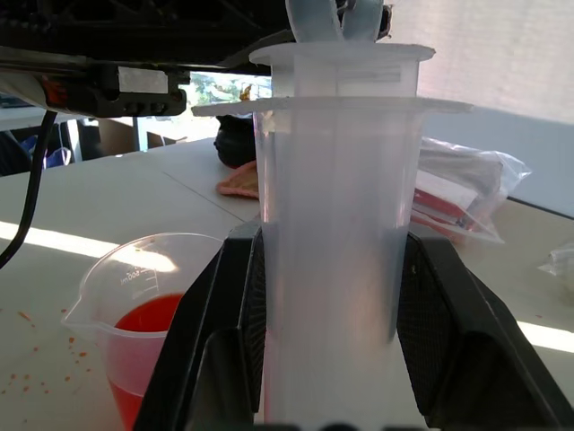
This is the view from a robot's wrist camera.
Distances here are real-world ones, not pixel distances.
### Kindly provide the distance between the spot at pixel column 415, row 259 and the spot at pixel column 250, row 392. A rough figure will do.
Roughly 44 mm.

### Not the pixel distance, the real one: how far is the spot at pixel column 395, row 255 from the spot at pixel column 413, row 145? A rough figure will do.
Roughly 25 mm.

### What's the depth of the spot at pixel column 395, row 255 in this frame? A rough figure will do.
Roughly 81 mm.

